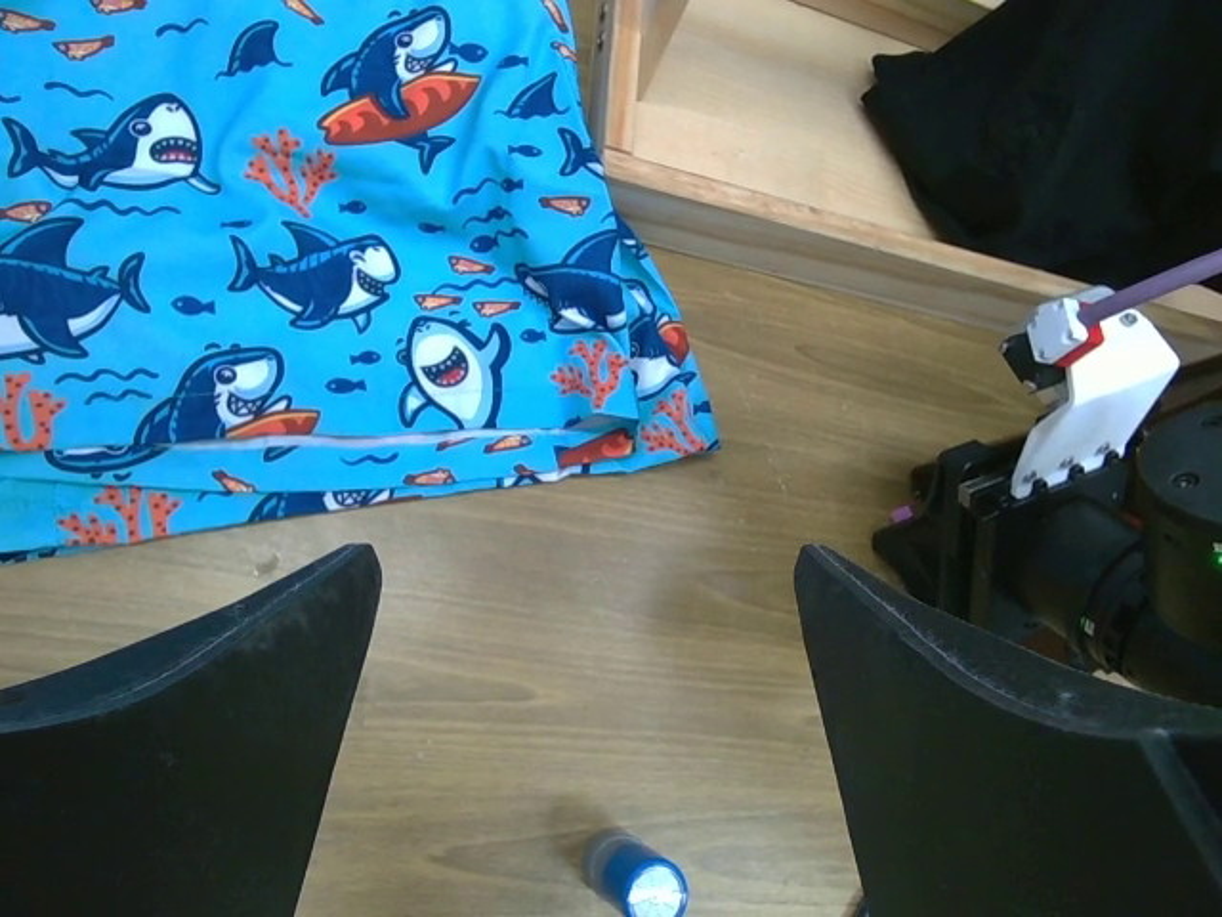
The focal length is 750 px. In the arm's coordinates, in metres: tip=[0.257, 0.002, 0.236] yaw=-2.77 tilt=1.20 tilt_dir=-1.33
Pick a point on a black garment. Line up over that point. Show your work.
Black garment: at (1054, 138)
Going straight down, the gripper lands at: (452, 641)
Error right in the image ~ 0.314 m
Error up in the image ~ 0.282 m
Image right, in the arm's axes = (cos(yaw), sin(yaw)) = (cos(-2.77), sin(-2.77)) = (-0.932, -0.363)
Image up, in the arm's axes = (-sin(yaw), cos(yaw)) = (0.363, -0.932)
Move = error right * image right + error up * image up = 0.314 * (-0.932, -0.363) + 0.282 * (0.363, -0.932) = (-0.190, -0.377) m
New position = tip + move = (0.257, 0.002) + (-0.190, -0.377) = (0.067, -0.375) m
Distance to move = sqrt((-0.190)**2 + (-0.377)**2) = 0.422 m
Lined up already (within 0.02 m)? 0.422 >= 0.02, so no
